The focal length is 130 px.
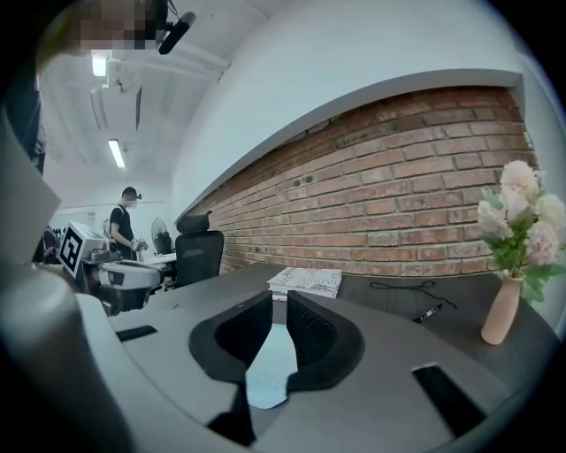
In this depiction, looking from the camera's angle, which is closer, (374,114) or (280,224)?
(374,114)

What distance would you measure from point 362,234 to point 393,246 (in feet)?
0.43

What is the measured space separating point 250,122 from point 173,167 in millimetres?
4097

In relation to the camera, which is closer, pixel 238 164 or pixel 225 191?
pixel 238 164

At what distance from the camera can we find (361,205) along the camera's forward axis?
0.47 metres

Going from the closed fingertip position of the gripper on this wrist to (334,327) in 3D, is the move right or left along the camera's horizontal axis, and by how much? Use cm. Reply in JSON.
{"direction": "right", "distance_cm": 3.5}

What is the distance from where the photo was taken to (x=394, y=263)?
0.40m

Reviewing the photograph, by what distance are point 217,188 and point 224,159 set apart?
497 millimetres

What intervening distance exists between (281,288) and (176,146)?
3.89 metres

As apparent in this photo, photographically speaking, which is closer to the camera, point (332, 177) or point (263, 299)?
point (263, 299)

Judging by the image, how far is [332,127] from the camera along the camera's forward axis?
507 mm

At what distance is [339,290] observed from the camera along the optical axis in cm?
41.7

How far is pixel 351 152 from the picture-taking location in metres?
0.47

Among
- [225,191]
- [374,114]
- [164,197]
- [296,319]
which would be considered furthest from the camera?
[164,197]

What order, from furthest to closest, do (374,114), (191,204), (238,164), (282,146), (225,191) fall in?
1. (191,204)
2. (225,191)
3. (238,164)
4. (282,146)
5. (374,114)

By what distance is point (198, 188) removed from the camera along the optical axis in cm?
136.1

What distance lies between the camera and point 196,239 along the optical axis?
944 mm

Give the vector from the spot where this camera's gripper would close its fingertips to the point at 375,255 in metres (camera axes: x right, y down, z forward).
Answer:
(0.372, 0.069, 0.341)

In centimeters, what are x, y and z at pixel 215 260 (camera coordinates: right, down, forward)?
(-46.8, 25.9, 86.7)

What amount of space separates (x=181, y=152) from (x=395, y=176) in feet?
11.19

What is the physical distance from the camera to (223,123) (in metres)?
0.91

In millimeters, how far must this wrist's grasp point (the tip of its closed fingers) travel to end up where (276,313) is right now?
314

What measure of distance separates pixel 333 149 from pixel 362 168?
155 mm

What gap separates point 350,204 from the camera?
50.2 cm

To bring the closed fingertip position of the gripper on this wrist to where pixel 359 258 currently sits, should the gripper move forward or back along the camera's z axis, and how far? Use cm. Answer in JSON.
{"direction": "forward", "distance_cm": 38.2}

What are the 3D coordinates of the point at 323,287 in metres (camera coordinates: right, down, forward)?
(0.133, 0.204, 0.390)

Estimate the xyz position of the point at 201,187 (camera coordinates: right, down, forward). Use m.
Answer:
(-0.872, -0.401, 1.291)
